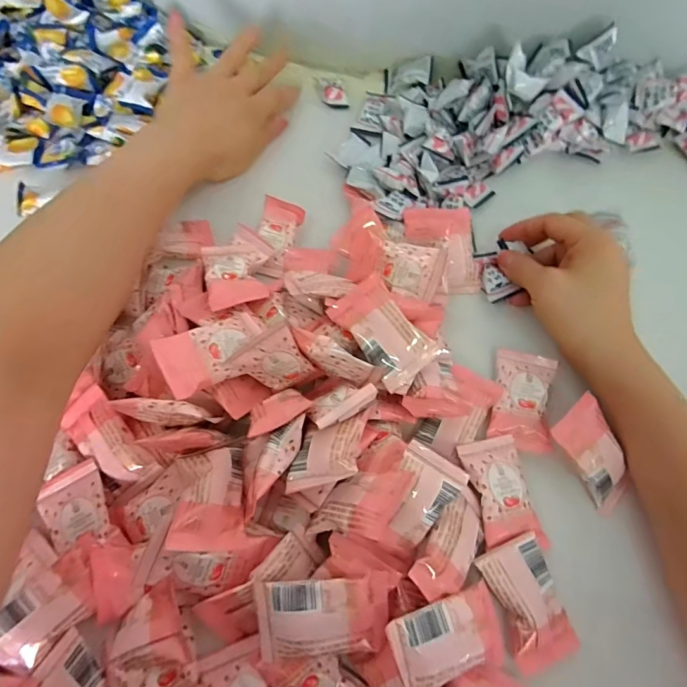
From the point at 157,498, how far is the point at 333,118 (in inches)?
14.73

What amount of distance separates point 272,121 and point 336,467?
1.080 ft

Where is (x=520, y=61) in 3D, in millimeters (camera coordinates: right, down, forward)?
(154, -244, 384)

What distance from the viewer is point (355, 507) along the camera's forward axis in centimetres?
22.9

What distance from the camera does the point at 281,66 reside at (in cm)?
43.0

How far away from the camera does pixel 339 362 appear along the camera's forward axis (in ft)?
0.875

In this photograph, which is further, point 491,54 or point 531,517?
point 491,54

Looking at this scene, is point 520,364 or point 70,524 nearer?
point 70,524

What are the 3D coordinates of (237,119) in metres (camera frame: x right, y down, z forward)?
(-0.092, -0.194, 0.383)

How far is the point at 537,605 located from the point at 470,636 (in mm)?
46

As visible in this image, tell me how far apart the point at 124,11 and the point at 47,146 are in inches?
7.00

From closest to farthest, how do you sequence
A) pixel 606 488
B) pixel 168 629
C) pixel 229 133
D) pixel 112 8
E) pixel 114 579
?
pixel 168 629 < pixel 114 579 < pixel 606 488 < pixel 229 133 < pixel 112 8

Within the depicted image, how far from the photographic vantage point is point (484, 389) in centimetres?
30.7

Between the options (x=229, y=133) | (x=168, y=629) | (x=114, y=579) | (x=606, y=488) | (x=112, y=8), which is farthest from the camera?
(x=112, y=8)

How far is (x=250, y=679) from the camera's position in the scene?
235 mm

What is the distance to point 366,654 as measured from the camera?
9.42 inches

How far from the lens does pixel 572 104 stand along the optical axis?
37.2 centimetres

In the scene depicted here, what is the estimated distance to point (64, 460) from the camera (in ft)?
0.912

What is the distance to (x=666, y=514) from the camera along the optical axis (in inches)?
10.56

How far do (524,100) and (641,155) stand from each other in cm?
12.9

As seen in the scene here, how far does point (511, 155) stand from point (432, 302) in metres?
0.162

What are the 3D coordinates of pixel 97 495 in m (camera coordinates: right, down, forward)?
(-0.147, 0.091, 0.264)

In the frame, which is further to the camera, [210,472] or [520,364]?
[520,364]
